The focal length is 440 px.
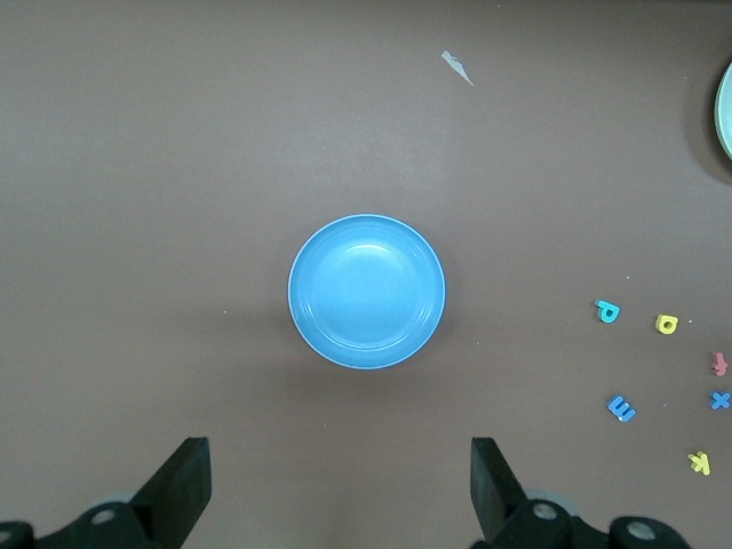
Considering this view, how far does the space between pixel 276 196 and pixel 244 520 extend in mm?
454

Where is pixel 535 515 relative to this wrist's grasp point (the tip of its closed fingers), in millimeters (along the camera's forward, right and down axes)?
(-62, 49, -7)

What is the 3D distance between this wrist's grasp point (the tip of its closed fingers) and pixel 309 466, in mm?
495

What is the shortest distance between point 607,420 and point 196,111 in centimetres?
68.8

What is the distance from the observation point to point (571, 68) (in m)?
0.556

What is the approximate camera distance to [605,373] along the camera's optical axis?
0.608m

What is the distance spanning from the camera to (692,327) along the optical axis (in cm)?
60.3

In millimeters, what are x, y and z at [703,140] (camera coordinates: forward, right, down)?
(572, 435, -181)

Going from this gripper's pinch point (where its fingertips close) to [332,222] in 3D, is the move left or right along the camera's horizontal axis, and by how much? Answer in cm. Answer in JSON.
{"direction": "left", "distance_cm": 3.6}

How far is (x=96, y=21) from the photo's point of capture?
0.533 meters

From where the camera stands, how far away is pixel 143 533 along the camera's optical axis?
0.099 metres

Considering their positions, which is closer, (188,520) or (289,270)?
(188,520)

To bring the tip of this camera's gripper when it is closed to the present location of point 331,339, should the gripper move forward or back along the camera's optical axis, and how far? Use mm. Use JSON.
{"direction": "forward", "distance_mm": 414}

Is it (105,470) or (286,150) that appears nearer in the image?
(286,150)

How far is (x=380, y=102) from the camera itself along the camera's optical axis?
0.554 m

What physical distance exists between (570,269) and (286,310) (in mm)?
380

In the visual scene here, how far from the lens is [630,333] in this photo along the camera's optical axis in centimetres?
60.1

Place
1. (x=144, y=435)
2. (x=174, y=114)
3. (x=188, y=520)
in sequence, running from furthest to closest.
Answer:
1. (x=144, y=435)
2. (x=174, y=114)
3. (x=188, y=520)

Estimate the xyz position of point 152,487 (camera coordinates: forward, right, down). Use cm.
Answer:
(11.6, -5.7, 5.5)

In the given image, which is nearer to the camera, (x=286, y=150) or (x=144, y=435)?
(x=286, y=150)

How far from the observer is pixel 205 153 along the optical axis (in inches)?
21.90

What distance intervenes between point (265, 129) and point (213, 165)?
0.080 meters

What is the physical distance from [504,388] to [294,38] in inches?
20.85

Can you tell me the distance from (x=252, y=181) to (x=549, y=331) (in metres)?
0.440

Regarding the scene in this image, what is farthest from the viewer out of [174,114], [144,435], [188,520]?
[144,435]

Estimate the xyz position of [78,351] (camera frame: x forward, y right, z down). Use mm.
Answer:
(583, -387, 96)

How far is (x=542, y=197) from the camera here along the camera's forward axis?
57.5cm
